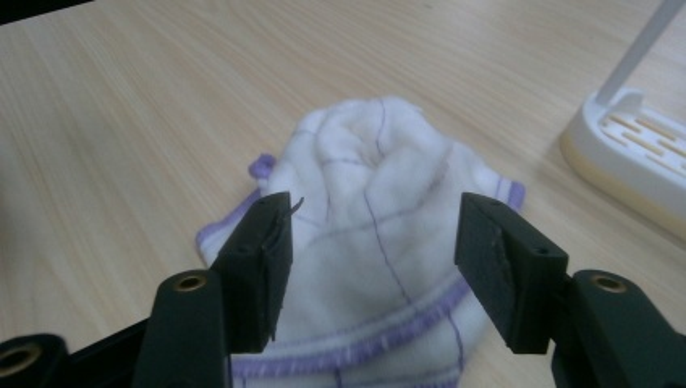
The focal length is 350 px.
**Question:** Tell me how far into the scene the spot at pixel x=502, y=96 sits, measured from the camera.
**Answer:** 24 cm

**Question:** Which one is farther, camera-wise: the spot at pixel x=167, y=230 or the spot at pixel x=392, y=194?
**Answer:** The spot at pixel x=167, y=230

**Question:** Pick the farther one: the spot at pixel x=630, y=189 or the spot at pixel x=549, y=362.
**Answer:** The spot at pixel x=630, y=189

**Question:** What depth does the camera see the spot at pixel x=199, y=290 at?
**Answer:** 6 cm

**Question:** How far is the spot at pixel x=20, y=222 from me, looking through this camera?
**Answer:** 17 cm

